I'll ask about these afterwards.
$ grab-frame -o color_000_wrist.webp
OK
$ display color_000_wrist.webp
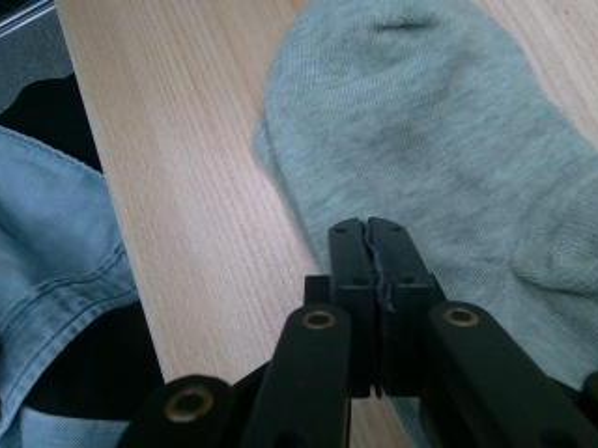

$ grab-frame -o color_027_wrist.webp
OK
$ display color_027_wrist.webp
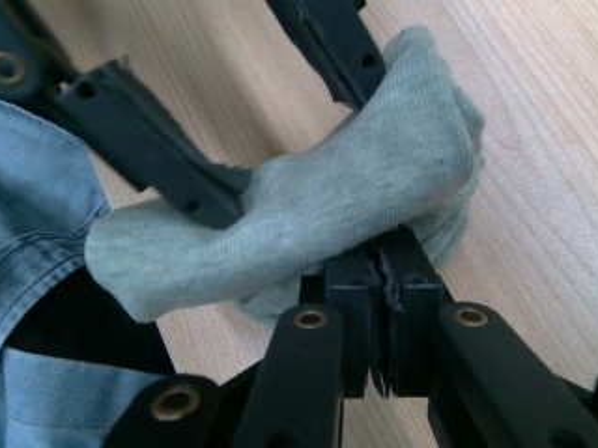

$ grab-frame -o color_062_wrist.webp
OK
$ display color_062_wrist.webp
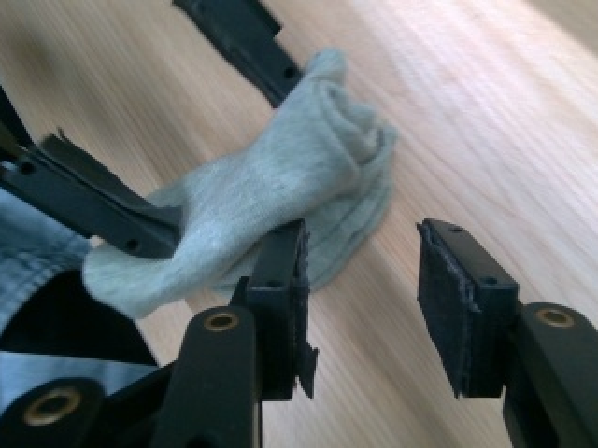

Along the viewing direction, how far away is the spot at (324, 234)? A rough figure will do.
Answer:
It's roughly 0.11 meters from the lens.
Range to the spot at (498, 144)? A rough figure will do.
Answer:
0.13 meters.
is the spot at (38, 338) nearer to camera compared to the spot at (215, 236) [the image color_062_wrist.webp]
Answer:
no
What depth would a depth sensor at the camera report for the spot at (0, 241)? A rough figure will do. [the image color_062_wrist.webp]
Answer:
Roughly 0.25 meters from the viewpoint.
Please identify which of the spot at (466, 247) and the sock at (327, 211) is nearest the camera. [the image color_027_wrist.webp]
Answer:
The sock at (327, 211) sits closer.
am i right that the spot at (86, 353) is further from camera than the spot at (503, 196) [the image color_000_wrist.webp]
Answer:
yes
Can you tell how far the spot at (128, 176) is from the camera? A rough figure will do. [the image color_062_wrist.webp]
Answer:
0.16 meters from the camera.
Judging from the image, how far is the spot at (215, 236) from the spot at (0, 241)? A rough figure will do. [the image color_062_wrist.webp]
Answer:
0.22 meters or so.
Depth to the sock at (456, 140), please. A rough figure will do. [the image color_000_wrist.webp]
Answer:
The depth is 0.11 meters.
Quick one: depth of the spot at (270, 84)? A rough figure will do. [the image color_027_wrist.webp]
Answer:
Estimated at 0.14 meters.
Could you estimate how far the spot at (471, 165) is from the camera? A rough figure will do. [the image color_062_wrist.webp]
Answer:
The depth is 0.13 meters.
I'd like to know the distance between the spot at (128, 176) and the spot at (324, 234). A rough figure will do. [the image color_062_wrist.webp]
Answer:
~0.09 meters
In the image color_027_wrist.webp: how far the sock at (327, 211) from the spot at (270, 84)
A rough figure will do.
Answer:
That's roughly 0.09 meters.
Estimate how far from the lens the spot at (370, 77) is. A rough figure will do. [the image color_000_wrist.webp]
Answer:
Somewhere near 0.12 meters.
